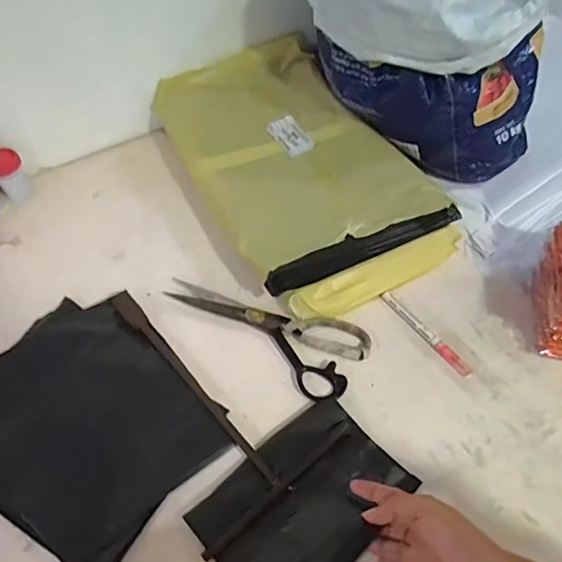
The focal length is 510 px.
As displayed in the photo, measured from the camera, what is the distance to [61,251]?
68.9 centimetres

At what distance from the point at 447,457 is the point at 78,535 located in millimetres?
365

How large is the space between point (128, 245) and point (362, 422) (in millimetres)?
385

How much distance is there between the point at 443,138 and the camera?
0.66 m

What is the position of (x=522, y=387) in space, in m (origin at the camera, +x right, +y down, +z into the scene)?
(0.263, 0.116, 0.559)

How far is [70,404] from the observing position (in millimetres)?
559

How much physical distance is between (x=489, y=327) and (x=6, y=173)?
2.145 ft

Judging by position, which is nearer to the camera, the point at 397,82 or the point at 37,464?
the point at 37,464

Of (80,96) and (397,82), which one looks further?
(80,96)

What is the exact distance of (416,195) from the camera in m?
0.65

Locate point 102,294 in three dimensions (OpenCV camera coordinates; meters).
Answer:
(-0.223, 0.017, 0.642)

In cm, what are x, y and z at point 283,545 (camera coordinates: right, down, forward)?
(0.2, 24.1, 46.9)

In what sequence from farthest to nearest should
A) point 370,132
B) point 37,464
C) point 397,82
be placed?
1. point 370,132
2. point 397,82
3. point 37,464

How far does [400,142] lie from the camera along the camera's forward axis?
0.69 meters

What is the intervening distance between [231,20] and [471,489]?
701 mm

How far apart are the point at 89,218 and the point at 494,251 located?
1.808ft

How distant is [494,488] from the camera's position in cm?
49.9

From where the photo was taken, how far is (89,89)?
2.523 feet

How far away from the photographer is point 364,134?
69.4cm

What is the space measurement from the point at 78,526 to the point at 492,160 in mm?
648

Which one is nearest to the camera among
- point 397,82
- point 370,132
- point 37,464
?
point 37,464

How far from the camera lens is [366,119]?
2.282 feet

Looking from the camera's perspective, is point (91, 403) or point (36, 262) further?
point (36, 262)
